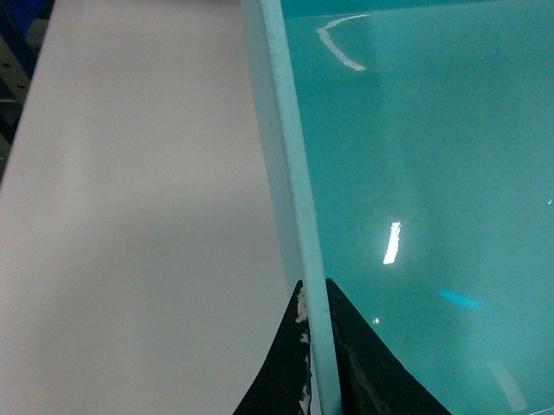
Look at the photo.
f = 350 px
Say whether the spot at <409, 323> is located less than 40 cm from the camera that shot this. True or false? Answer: True
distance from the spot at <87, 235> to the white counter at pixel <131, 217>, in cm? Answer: 3.5
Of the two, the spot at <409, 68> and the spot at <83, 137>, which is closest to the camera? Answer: spot at <409, 68>
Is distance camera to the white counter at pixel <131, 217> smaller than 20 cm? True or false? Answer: False
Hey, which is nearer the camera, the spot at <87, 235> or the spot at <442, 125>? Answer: spot at <442, 125>
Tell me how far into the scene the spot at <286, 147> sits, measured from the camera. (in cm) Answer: 7.2
